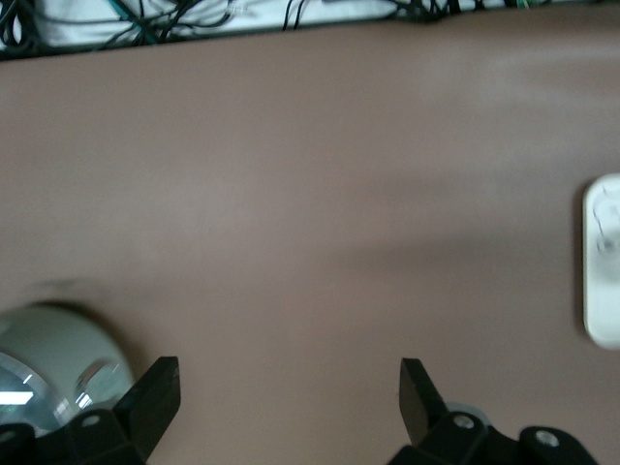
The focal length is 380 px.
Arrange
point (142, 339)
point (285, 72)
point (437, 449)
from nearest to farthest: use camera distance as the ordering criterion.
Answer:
point (437, 449), point (285, 72), point (142, 339)

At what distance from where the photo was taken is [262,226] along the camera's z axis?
0.49 metres

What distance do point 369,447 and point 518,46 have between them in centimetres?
56.7

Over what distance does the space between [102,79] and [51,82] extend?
0.215ft

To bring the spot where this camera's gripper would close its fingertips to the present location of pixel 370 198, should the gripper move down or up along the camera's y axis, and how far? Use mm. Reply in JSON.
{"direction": "up", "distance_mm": 112}

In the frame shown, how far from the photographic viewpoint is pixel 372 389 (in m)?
0.51

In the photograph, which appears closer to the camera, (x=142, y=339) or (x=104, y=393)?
(x=104, y=393)

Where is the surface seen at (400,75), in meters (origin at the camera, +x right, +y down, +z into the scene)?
(0.111, -0.206, 0.475)

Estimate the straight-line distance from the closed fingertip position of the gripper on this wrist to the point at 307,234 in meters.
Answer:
0.34

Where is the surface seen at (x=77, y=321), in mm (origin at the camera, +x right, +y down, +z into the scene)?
(-298, 106, 469)

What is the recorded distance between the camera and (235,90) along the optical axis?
0.48 metres

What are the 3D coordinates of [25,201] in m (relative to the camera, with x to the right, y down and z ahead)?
(-0.381, -0.047, 0.493)

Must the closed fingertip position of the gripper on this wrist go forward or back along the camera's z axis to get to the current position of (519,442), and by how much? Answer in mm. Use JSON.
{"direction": "back", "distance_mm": 64}

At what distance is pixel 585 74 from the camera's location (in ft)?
1.55

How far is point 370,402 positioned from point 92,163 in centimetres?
49.1

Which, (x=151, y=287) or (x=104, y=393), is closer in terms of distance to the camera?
(x=104, y=393)

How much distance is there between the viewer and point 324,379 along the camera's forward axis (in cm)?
51.2

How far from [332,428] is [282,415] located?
0.238ft

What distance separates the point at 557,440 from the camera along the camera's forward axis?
96 millimetres

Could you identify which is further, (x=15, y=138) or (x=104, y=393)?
(x=15, y=138)

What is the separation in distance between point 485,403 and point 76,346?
1.742 ft

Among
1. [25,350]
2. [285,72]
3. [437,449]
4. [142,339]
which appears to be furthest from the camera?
[142,339]

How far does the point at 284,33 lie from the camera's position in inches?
18.59

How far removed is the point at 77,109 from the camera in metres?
0.48

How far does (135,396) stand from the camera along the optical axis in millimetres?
121

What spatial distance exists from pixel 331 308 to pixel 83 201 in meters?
0.36

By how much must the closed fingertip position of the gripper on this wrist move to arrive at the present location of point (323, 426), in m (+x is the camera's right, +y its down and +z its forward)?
(0.024, 0.202, 0.354)
